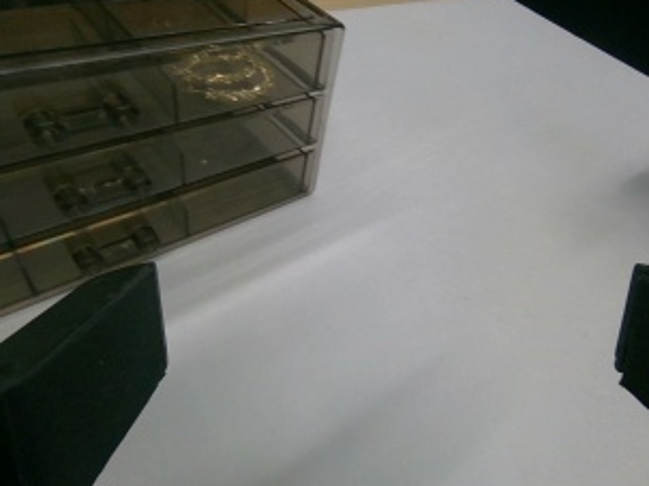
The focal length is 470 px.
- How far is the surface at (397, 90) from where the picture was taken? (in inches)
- 15.6 in.
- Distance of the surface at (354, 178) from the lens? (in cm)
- 30.9 cm.
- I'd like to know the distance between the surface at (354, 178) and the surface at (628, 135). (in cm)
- 28.6 cm.
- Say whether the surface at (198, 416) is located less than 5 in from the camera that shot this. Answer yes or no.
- No.
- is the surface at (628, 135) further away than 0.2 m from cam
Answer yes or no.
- Yes.
